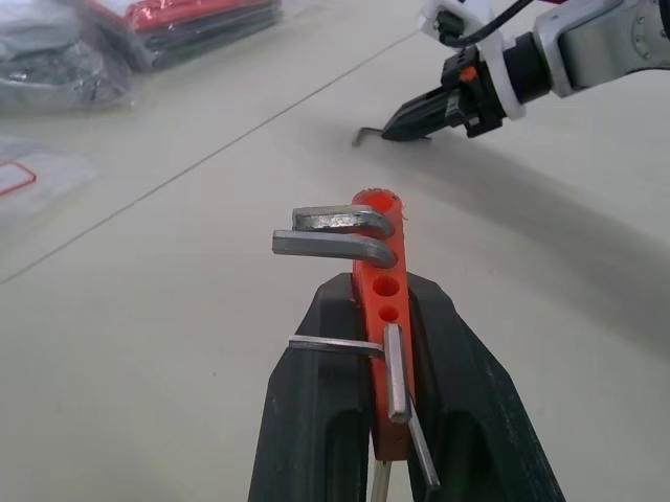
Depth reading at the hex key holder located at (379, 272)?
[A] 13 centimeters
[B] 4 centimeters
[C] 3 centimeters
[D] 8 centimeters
[D] 8 centimeters
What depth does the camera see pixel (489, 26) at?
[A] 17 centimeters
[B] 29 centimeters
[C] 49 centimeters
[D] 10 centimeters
[B] 29 centimeters
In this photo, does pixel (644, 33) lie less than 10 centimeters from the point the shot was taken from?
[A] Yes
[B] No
[B] No
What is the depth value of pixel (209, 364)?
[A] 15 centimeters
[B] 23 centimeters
[B] 23 centimeters
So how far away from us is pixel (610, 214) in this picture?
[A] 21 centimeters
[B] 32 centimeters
[B] 32 centimeters
